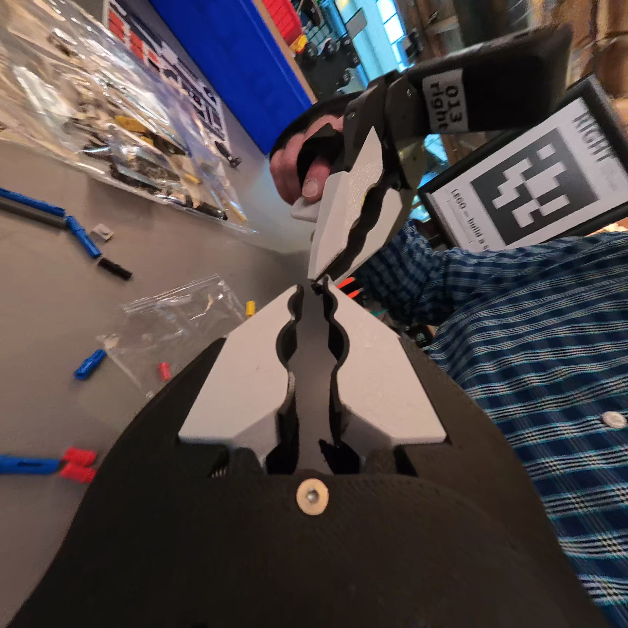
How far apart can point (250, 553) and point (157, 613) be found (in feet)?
0.044

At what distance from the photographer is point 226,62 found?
0.392 m

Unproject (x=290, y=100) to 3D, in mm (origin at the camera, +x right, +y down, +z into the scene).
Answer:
(-37, -337, 415)

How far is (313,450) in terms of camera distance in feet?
0.764

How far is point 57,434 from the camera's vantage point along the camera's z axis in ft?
0.346

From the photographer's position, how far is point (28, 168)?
0.460ft

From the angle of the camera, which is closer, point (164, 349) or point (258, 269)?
point (164, 349)

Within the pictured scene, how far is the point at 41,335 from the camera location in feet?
0.376

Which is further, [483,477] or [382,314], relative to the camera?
[382,314]

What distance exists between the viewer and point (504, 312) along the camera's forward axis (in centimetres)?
30.9

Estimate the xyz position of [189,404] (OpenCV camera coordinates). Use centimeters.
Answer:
(-3.3, 2.4, 7.1)

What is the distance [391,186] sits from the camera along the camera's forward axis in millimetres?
197

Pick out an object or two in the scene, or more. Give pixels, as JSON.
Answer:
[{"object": "clear bag", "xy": [169, 323]}]

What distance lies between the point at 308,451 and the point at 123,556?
0.662 ft

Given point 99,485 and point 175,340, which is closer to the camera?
point 99,485

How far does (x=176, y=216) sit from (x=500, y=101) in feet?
0.785

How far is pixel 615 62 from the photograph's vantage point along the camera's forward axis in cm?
279.4

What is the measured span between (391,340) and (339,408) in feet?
0.114
